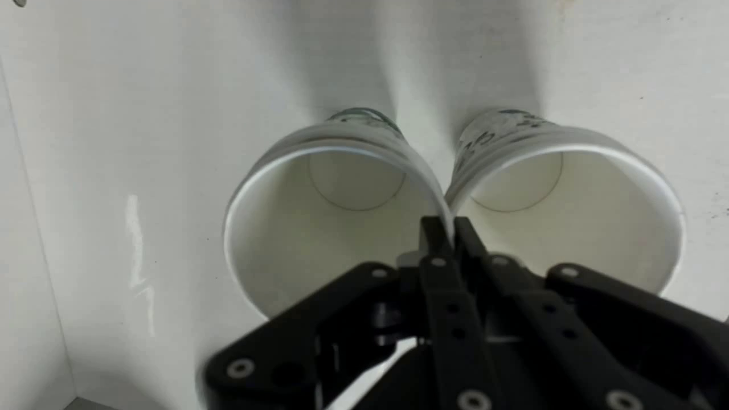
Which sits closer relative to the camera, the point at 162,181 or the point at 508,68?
the point at 508,68

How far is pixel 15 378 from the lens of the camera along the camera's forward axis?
1.418ft

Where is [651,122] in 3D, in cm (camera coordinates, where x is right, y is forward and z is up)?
(17.8, 26.2, 5.2)

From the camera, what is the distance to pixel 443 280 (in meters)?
0.12

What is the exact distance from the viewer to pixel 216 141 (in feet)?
1.10

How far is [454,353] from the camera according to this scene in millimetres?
81

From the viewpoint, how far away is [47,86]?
0.35 meters

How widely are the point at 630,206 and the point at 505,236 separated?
0.286 feet

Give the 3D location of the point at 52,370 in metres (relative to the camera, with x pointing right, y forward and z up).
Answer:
(-0.357, 0.473, -0.187)

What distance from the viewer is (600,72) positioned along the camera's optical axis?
0.847 ft

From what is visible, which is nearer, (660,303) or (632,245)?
(660,303)

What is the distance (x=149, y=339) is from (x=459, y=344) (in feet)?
1.47

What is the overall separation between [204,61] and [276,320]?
0.27 metres

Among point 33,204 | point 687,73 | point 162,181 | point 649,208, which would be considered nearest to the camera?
point 649,208

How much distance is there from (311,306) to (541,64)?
23.1 cm

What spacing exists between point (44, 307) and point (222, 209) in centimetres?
26.0

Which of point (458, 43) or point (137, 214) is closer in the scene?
point (458, 43)

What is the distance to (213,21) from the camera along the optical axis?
0.984ft

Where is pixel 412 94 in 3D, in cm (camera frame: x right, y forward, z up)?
(3.0, 28.7, 7.7)

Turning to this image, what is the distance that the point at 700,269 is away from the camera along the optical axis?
28.9cm

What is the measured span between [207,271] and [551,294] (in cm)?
34.6

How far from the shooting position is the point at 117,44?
324 millimetres

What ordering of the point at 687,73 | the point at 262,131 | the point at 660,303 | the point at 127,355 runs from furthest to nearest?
the point at 127,355 → the point at 262,131 → the point at 687,73 → the point at 660,303
